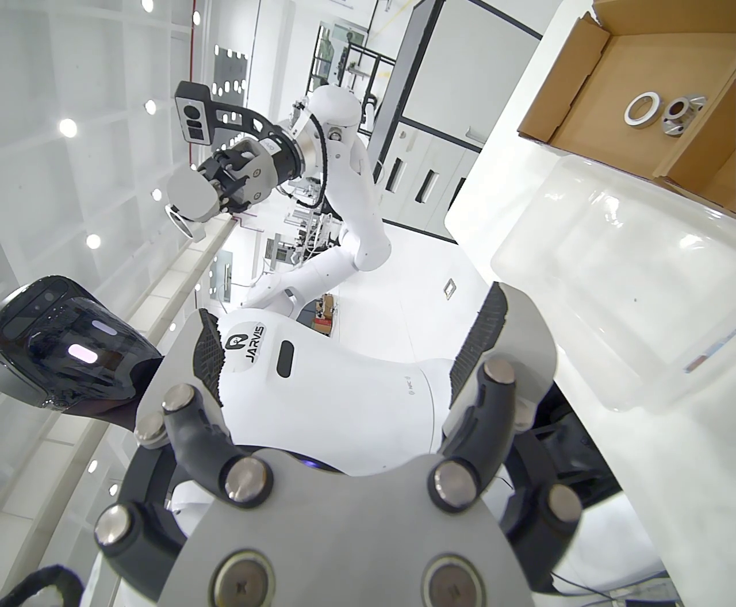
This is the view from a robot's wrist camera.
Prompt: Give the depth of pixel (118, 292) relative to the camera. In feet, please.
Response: 13.6 feet.

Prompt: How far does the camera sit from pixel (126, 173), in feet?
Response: 12.9 feet.

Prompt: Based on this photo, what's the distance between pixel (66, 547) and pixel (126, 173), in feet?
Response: 16.3 feet.

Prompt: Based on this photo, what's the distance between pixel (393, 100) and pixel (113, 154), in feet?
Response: 14.9 feet.

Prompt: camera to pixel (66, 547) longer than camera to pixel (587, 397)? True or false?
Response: True.

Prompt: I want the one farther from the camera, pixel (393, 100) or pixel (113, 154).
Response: Pixel (113, 154).

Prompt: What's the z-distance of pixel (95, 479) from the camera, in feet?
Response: 10.8 feet.

